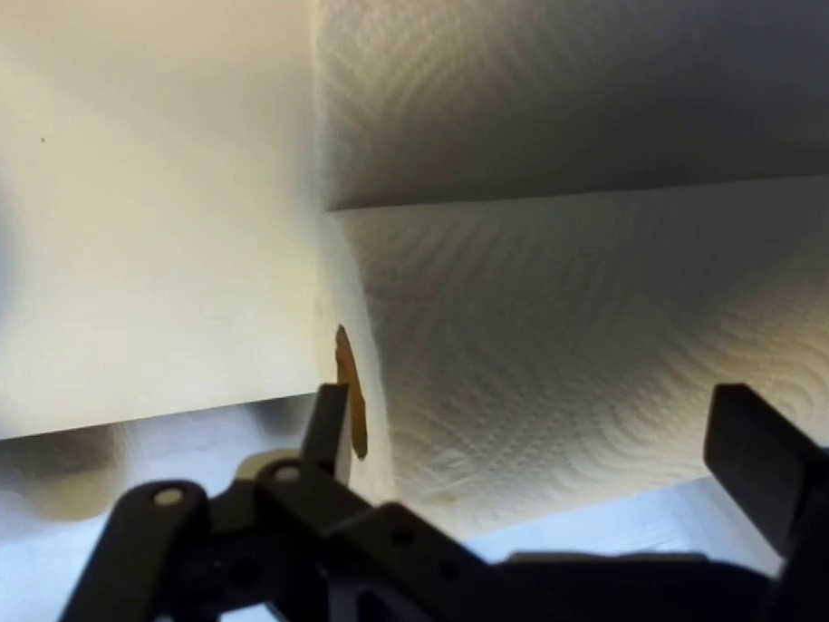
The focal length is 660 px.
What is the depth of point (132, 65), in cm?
16.8
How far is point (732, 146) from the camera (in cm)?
27.0
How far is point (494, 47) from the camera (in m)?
0.202
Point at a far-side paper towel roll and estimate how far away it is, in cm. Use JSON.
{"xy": [549, 315], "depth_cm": 19.7}
